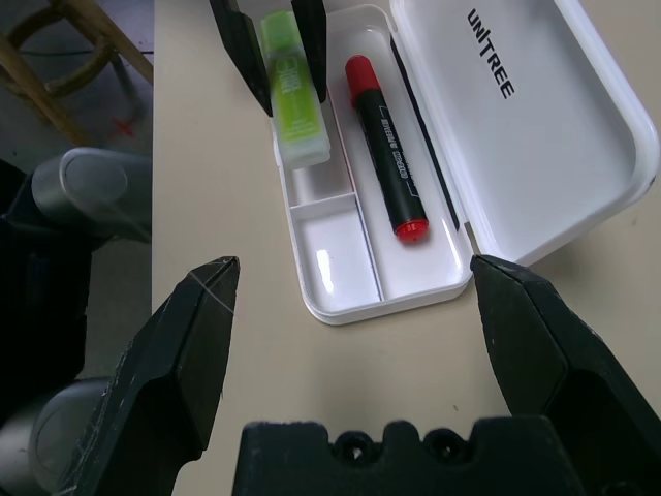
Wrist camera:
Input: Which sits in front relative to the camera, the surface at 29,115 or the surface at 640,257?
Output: surface at 640,257
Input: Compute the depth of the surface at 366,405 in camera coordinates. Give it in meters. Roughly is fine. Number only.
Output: 0.19
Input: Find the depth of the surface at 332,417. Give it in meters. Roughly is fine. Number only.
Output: 0.19
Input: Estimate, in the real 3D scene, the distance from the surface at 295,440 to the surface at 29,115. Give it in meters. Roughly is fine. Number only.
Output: 1.62
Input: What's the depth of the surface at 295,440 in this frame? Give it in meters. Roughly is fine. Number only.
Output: 0.06
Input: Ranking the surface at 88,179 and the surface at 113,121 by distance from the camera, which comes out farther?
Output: surface at 113,121
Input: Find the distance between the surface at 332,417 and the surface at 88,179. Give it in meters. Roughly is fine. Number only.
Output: 0.34
